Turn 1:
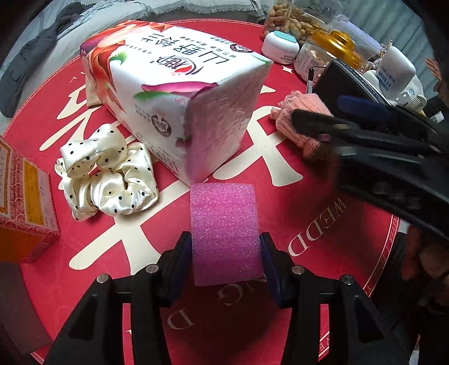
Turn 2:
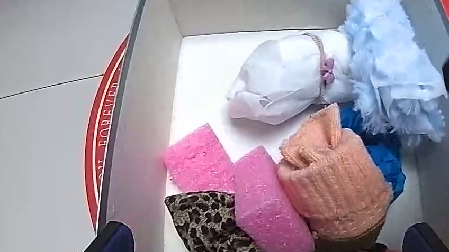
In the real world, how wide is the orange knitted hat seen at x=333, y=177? Approximately 4.8 cm.
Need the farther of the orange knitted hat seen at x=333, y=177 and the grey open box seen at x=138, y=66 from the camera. The grey open box.
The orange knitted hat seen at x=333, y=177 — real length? I'd guess 7.7 cm.
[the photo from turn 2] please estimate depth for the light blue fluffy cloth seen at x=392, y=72 I'd estimate 17.8 cm.
